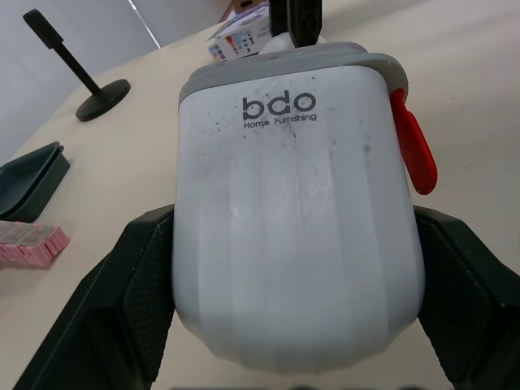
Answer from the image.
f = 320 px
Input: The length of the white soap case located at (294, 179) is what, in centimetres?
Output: Around 8.4 centimetres, longest side.
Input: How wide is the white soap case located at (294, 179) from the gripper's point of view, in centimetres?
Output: 5.7 centimetres, roughly.
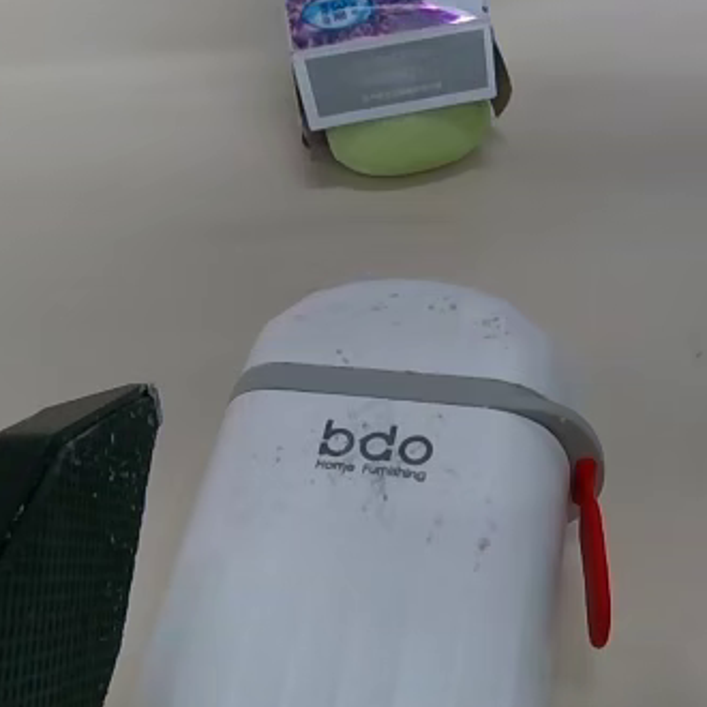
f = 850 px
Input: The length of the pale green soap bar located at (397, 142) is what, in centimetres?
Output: Around 4.7 centimetres, longest side.
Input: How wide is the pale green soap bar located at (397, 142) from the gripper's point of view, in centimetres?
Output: 1.7 centimetres, roughly.
